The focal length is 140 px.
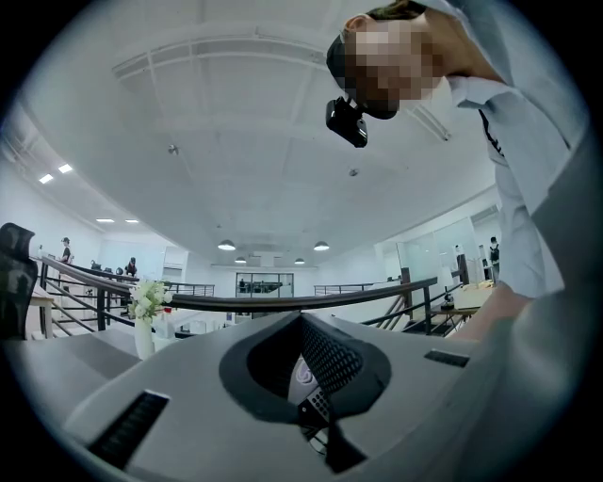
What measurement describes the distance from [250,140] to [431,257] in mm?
5786

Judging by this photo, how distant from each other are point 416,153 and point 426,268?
3.491m

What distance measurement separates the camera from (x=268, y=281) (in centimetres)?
730.0

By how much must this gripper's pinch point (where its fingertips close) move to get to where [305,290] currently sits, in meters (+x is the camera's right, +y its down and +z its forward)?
(0.274, 2.716, 7.243)

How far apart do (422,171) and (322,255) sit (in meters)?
5.369

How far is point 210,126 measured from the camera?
1.832 metres

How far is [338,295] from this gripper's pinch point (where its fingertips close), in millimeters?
870

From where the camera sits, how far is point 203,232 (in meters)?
5.167

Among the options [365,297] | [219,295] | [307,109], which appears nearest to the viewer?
[365,297]

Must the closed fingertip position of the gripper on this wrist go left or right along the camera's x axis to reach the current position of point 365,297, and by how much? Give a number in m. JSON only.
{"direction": "right", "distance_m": 0.443}

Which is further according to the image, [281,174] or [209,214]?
[209,214]

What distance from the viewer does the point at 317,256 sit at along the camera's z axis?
292.14 inches

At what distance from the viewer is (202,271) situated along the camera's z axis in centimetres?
571.9

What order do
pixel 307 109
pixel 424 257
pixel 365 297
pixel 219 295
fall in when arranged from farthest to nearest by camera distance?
pixel 219 295, pixel 424 257, pixel 307 109, pixel 365 297

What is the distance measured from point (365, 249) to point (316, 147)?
380.4 cm

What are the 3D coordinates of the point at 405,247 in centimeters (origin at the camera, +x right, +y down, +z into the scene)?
(385.9, 30.0, 452.0)

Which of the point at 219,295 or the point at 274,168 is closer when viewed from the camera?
the point at 274,168

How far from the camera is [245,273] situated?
7.235 m

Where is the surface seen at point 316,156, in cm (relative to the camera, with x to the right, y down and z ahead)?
(32.5, -171.5, 270.2)

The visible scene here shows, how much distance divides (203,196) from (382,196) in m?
4.985

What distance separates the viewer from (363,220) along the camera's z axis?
4186mm

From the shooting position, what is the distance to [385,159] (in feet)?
8.631

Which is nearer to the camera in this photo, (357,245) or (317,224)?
(357,245)

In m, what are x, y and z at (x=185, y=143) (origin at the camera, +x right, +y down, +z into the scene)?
(-2.244, -1.864, 1.991)

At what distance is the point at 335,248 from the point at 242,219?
385.3 centimetres

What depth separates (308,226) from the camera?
5701 mm

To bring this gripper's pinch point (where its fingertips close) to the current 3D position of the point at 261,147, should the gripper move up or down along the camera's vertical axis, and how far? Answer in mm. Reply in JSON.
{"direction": "up", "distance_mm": 1850}
